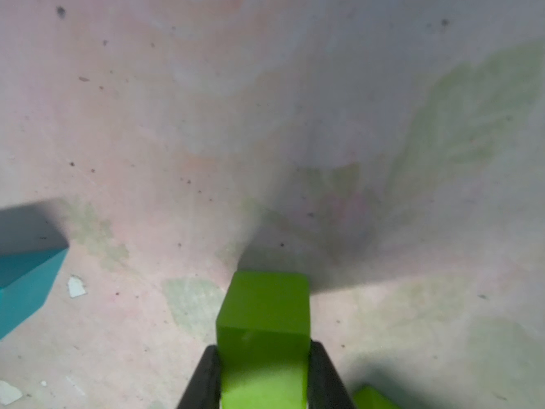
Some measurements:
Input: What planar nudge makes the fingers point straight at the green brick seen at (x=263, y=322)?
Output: right 0.2 cm, then up 1.6 cm
